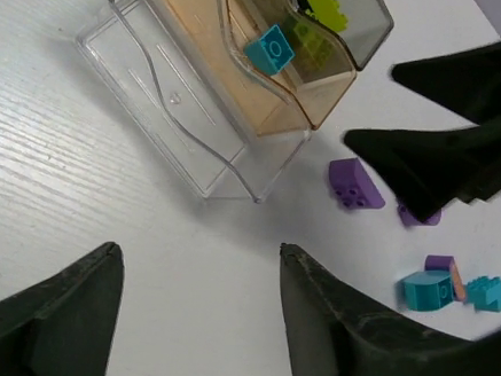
Prompt: relative to the cyan lego near (272, 52), is the purple half-round lego near (351, 181) down or up in the photo
(A) down
(B) up
Response: (A)

Prompt: Choose left or right: which side of the hand is the purple half-round lego near (351, 181) on in the photo?
(A) right
(B) left
Response: (A)

Prompt: Looking at this wrist camera image, in which direction, left or right, would the lime green lego near (325, 8) have to be shifted to sit in line with the gripper?
(A) right
(B) left
Response: (B)

Prompt: In this image, would the purple half-round lego near (351, 181) be right or left of the cyan lego near (272, 52)?
(A) right
(B) left
Response: (A)

Prompt: If the gripper travels 100 millimetres the way it's pointing, do its fingertips pass the point level with the cyan lego near (272, 52)?
(A) No
(B) Yes
Response: (A)

Prompt: Can you tell me whether moving the gripper 690 millimetres forward would bring its fingertips beyond the lime green lego near (325, 8)?
(A) No
(B) Yes
Response: (B)

